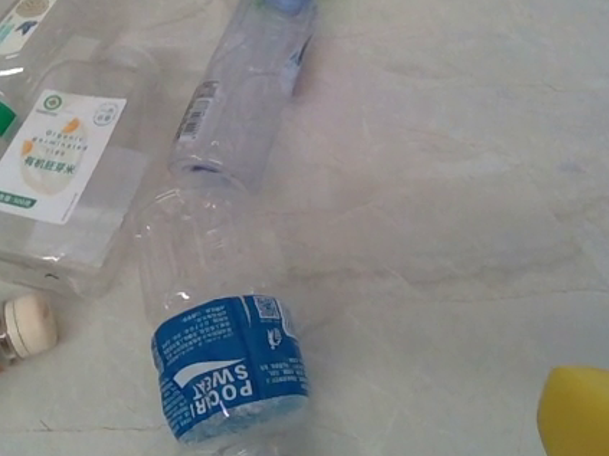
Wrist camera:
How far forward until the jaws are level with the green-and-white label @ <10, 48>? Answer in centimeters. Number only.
30.5
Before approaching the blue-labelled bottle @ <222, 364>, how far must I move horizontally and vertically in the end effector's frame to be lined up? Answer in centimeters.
left by 1.2 and down by 9.6
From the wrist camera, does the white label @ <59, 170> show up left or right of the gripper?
left
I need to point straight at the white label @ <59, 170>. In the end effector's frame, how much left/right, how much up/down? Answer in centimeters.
left by 10.8 and down by 6.0
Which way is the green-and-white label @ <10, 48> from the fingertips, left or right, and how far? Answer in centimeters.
left by 15.9
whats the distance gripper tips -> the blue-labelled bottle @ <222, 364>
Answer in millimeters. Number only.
145
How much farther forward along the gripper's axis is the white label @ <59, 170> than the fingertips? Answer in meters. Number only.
0.221
